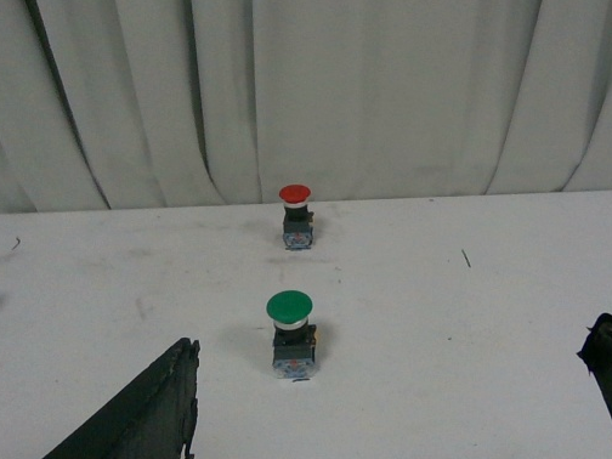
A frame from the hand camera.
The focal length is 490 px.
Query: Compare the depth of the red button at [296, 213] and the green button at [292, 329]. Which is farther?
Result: red button
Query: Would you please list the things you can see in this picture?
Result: There is a red push button and a green push button on a white table, a pale curtain behind them, and dark gripper fingers at the lower edges.
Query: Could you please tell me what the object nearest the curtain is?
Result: A red push button
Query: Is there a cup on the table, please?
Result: No, there is no cup on the table.
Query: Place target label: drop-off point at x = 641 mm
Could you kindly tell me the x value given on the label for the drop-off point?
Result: The label gives an x value of 641 mm for the drop-off point.
